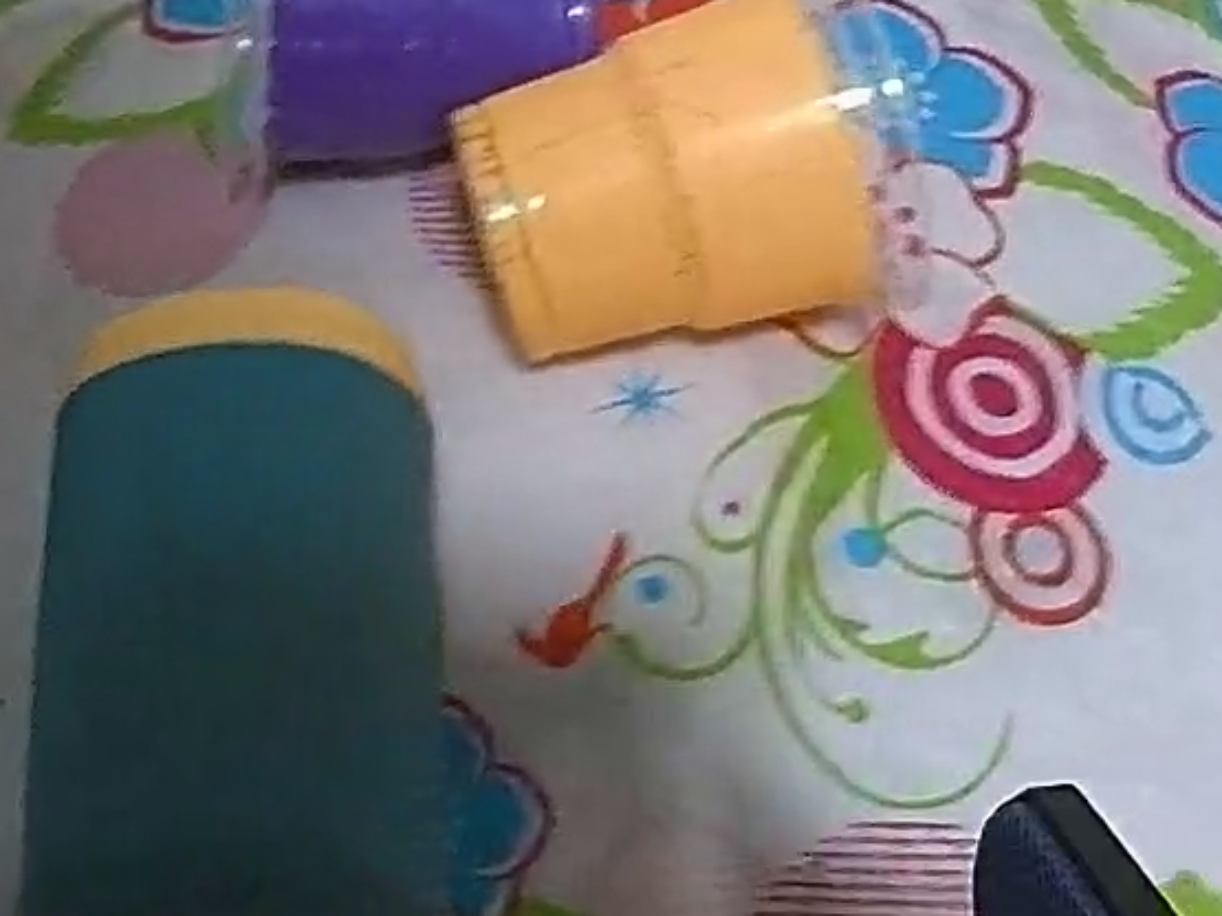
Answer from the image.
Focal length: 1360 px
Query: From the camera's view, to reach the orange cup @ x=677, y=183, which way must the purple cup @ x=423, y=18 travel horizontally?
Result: Right
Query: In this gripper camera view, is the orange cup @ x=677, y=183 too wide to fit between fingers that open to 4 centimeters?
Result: Yes
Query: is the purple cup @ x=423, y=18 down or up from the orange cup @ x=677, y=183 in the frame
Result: Up
